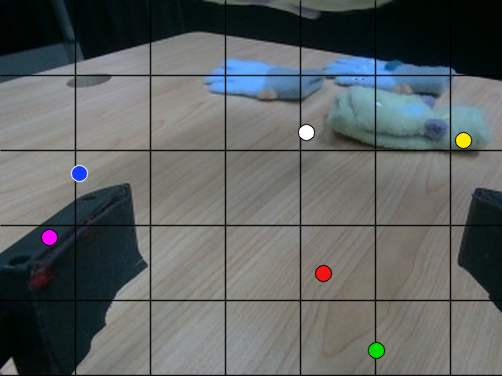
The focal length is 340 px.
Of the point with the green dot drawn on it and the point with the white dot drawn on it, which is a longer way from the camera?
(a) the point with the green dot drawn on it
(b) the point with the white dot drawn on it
(b) the point with the white dot drawn on it

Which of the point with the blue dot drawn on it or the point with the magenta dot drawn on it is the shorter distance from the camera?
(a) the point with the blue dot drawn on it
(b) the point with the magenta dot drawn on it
(b) the point with the magenta dot drawn on it

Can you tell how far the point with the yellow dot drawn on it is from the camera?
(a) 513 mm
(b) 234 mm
(b) 234 mm

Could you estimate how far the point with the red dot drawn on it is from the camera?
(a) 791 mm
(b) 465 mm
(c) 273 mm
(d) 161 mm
(d) 161 mm

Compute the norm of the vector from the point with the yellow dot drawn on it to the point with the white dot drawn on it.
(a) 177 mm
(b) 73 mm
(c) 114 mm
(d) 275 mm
(c) 114 mm

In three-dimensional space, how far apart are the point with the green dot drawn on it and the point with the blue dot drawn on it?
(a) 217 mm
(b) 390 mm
(a) 217 mm

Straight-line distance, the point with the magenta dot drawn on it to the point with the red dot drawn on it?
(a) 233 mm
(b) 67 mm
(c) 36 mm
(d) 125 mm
(d) 125 mm

